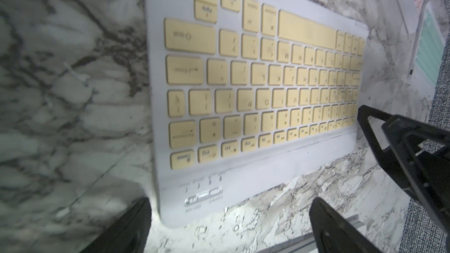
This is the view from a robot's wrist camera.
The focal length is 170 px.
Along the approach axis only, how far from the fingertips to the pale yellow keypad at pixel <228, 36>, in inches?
2.0 inches
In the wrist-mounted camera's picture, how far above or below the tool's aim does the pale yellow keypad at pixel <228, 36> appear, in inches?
up: 3.1 inches
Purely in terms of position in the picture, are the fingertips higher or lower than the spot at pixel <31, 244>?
higher
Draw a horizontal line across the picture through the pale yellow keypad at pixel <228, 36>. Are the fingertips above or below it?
below
